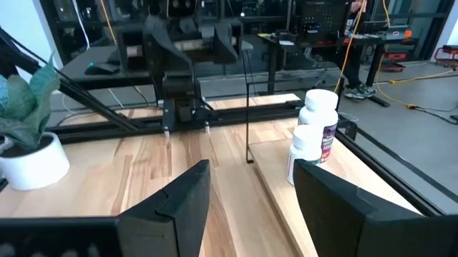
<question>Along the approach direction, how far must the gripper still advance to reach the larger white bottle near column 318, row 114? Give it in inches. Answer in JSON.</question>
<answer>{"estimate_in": 10.4}</answer>
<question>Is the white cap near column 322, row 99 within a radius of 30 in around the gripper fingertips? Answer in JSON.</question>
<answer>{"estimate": true}</answer>
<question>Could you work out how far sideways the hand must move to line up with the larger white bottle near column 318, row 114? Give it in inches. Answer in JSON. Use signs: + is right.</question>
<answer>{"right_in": 5.0}</answer>
